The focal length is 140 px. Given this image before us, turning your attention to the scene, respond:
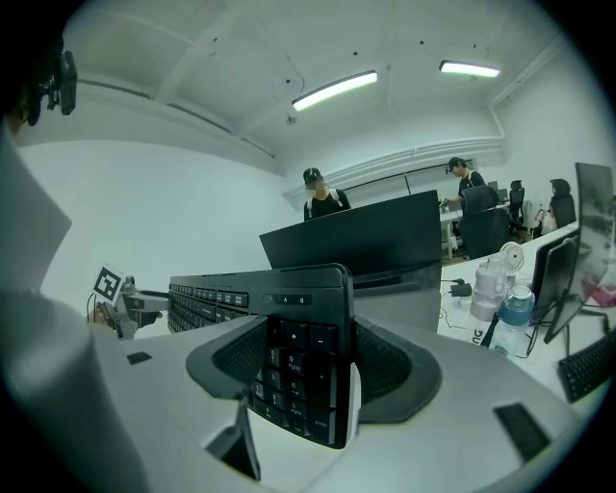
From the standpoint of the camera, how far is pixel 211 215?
1449 millimetres

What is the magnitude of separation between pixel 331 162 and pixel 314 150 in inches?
18.65

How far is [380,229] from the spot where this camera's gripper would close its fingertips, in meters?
0.371

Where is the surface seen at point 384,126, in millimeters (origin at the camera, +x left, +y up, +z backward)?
(-1423, 2227, -2113)

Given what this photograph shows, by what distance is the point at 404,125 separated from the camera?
1959 mm

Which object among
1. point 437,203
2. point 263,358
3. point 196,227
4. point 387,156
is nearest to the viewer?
point 263,358

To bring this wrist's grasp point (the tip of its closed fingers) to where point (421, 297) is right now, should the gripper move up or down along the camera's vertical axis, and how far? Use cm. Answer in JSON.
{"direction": "down", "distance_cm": 6.0}

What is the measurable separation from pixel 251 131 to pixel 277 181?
1149 millimetres

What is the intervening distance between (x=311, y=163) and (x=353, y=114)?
133.5cm

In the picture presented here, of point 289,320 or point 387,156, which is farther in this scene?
point 387,156

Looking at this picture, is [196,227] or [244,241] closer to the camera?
[196,227]

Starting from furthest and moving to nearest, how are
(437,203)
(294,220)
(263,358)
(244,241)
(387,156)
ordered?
(294,220)
(387,156)
(244,241)
(437,203)
(263,358)

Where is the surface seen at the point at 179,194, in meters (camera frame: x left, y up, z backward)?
(1.327, 0.501, -1.143)

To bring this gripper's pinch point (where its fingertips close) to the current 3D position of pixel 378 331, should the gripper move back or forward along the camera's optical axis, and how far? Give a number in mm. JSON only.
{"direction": "back", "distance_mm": 32}

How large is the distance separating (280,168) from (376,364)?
3613 mm

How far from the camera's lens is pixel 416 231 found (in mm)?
362

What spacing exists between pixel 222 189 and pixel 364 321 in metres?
2.110

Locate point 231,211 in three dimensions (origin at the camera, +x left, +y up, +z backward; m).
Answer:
(1.012, 0.424, -1.724)

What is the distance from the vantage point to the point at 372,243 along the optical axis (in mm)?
414

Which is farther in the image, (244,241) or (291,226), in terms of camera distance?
(244,241)

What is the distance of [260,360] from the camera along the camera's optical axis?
91 mm

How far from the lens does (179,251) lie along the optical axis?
3.485 feet

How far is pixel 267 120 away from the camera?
2.135 meters

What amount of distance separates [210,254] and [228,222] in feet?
1.584

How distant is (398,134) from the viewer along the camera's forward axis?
2.055 metres

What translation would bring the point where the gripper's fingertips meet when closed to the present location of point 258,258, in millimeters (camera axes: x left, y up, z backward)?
(704, -150, -1842)

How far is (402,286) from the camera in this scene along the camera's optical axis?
29.8cm
